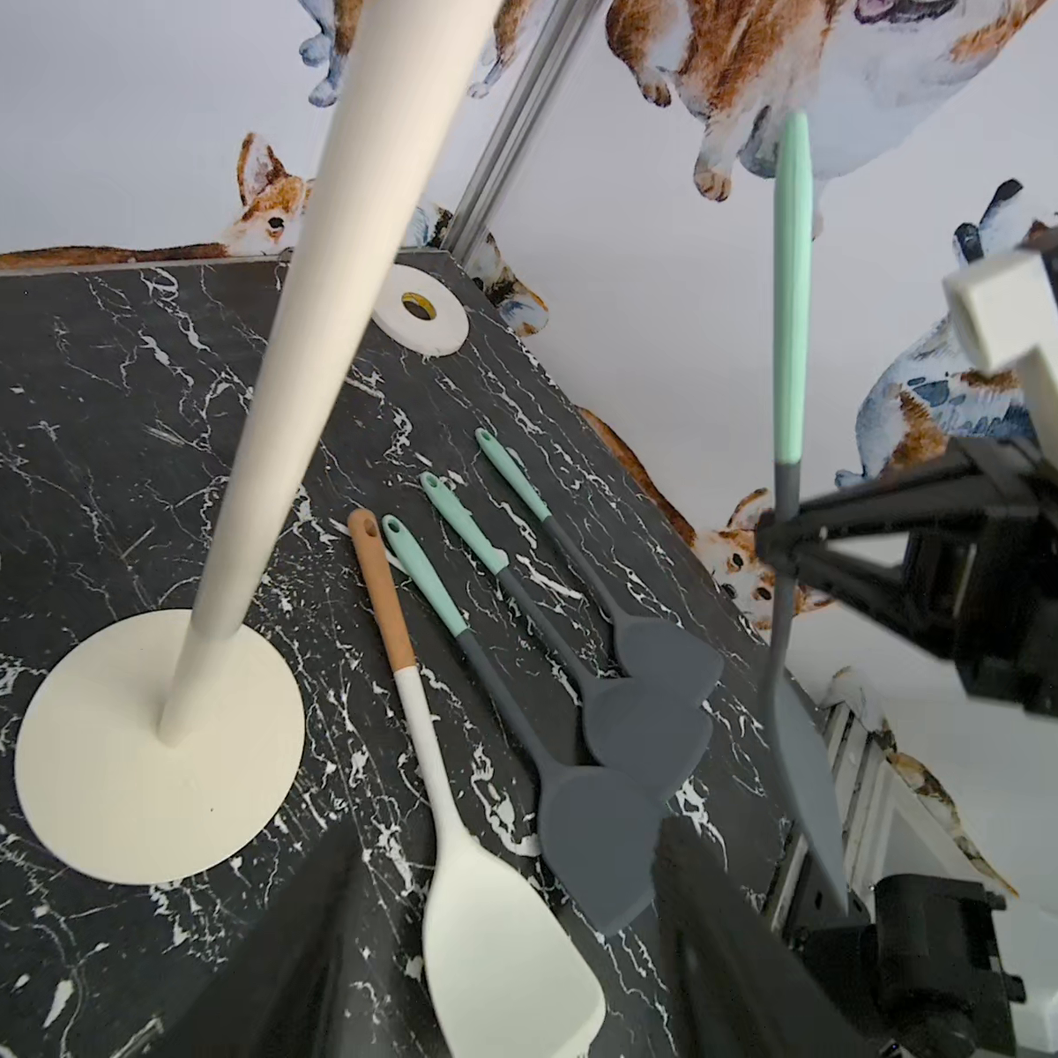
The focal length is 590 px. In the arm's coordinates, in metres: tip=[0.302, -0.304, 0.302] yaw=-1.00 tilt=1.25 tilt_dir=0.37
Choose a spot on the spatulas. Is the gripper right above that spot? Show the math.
Spatulas: at (599, 835)
Where the gripper would land: (205, 996)
Offset right in the picture ≈ 0.221 m
Offset up in the picture ≈ 0.090 m
Picture right, in the arm's axes = (cos(yaw), sin(yaw)) = (cos(-1.00), sin(-1.00)) = (0.540, -0.841)
Picture up, in the arm's axes = (-sin(yaw), cos(yaw)) = (0.841, 0.540)
Move = offset right × picture right + offset up × picture up = 0.221 × (0.540, -0.841) + 0.090 × (0.841, 0.540) = (0.195, -0.137) m
Target = tip + move = (0.302, -0.304) + (0.195, -0.137) = (0.497, -0.441) m
Distance to move = √(0.195² + (-0.137)²) = 0.238 m
Lined up (within 0.02 m)? 0.238 ≥ 0.02, so no
